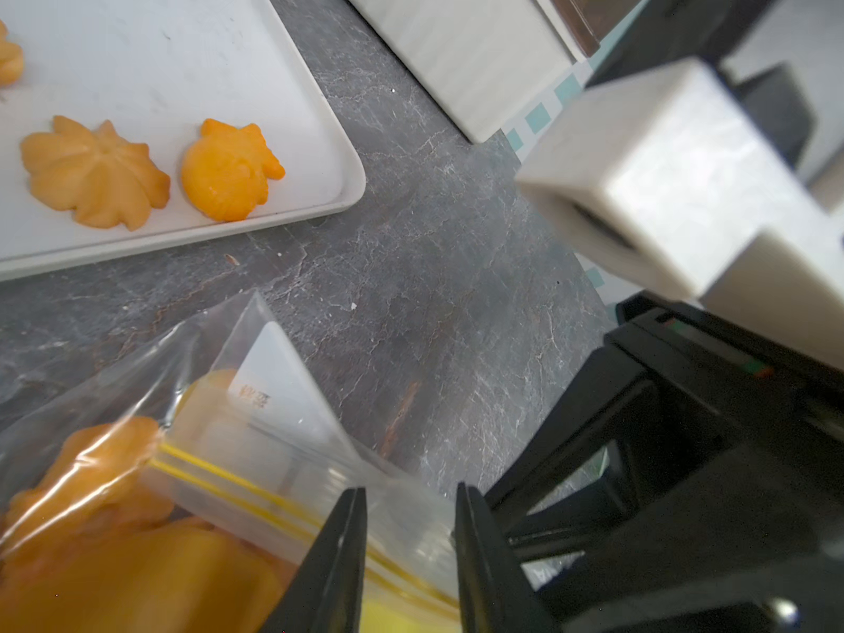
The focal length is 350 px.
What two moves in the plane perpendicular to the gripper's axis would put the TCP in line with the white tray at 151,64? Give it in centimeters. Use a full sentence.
The in-plane displacement from the gripper axis to the white tray at 151,64 amounts to 12.4 cm to the left and 10.9 cm up.

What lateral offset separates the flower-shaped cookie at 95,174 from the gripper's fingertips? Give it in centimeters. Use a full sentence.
Measured left/right from the fingertips, the flower-shaped cookie at 95,174 sits 11.3 cm to the left.

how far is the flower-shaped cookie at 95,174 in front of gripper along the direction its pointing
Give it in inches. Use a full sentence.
Along where the gripper points, the separation between its tips and the flower-shaped cookie at 95,174 is 2.8 in.

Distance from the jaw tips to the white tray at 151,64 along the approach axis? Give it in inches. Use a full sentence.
The forward distance from the fingertips along the approach axis to the white tray at 151,64 is 5.5 in.

